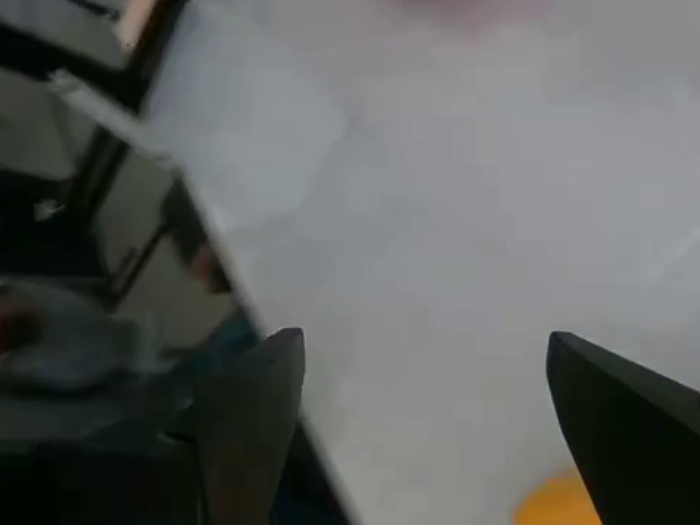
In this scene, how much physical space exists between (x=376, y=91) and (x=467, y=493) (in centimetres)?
29.0

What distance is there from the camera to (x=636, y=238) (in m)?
0.235

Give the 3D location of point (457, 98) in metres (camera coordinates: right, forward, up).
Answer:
(0.073, 0.316, 0.111)

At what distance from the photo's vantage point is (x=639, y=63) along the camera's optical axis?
24.2 cm

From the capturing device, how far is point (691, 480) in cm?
6.0

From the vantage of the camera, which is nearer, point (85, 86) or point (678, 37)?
point (678, 37)

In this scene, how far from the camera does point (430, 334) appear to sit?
0.310 meters

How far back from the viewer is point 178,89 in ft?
1.854

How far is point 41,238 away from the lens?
2.342ft

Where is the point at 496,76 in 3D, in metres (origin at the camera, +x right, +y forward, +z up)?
(0.095, 0.298, 0.120)

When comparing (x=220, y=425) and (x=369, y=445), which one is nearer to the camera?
(x=220, y=425)

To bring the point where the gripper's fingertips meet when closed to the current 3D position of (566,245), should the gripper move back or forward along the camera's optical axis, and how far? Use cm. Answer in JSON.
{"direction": "forward", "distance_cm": 15.0}

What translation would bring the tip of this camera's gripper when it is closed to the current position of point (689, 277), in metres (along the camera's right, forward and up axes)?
(0.148, 0.110, 0.011)

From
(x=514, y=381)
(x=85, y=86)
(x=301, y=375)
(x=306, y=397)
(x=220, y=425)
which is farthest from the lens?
(x=85, y=86)

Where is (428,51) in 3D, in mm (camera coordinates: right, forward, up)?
(57, 335, 152)

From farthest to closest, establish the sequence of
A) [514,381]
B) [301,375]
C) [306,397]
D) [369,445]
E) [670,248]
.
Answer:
[306,397] > [369,445] > [514,381] > [670,248] > [301,375]

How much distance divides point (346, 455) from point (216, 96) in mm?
382

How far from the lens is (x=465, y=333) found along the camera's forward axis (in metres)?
0.294

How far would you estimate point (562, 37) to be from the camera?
272 millimetres

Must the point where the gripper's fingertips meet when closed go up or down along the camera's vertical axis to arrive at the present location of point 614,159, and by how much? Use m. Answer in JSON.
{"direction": "up", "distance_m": 0.075}

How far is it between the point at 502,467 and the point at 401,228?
0.167 meters

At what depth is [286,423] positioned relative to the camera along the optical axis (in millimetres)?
92

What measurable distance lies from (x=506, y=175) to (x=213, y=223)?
0.310m

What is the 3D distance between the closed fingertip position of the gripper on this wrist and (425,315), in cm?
21.0

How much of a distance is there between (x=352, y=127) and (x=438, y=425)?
23.2cm

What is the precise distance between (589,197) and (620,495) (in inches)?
8.33

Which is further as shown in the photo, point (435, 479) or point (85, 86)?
point (85, 86)
